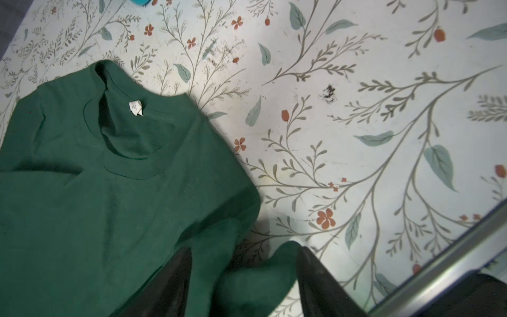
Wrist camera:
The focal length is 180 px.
(1) Want the green t-shirt at (120, 186) farther from the image centre? Push it from which side, right or left?
Solution: right
(2) If the small white label at (136, 109) were slid sideways to the farther side edge of the photo, which edge would it reach, right or left?
Solution: right
(3) To move the small white label at (136, 109) closer to the middle of the picture, which way would it have to go, right or left?
Solution: right
